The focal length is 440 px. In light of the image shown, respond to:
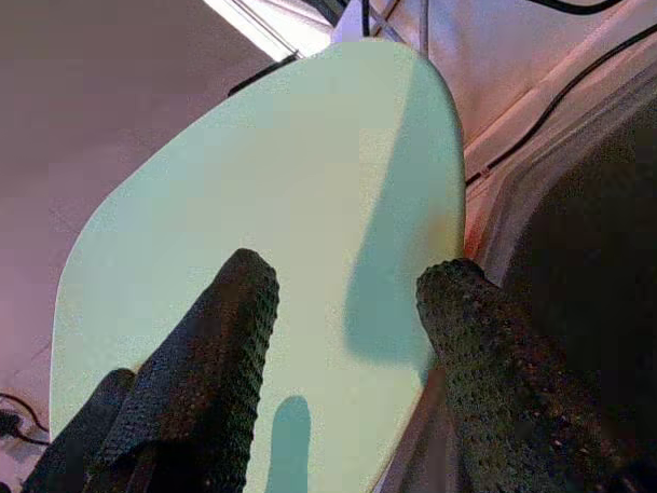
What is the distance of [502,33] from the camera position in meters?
0.406

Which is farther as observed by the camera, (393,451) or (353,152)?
(353,152)

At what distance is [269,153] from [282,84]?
0.039 metres

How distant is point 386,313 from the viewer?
13.1cm

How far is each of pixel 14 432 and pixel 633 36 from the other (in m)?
0.896

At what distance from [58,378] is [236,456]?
0.214 metres

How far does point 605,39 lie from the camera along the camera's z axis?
368 mm

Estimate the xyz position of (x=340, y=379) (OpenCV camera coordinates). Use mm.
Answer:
(4, 41, 133)

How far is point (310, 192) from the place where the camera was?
0.192m

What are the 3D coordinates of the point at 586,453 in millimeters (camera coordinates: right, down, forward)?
(33, 27, 56)

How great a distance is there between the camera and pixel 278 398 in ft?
0.478

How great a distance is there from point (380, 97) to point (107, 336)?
186 mm

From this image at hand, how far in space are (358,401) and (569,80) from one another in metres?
0.407

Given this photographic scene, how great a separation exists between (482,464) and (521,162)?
39.4 centimetres

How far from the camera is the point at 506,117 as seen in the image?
0.456 metres

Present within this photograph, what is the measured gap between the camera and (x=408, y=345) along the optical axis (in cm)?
11.9

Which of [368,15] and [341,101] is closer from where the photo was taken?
[341,101]

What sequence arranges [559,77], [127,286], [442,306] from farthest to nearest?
[559,77], [127,286], [442,306]

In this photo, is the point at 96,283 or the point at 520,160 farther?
the point at 520,160

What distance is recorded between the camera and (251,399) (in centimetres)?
7.3

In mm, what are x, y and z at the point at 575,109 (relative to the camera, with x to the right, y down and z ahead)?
(224, -124, 386)

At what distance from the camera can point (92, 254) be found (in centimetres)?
26.7

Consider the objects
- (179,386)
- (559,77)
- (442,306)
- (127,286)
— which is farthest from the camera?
(559,77)
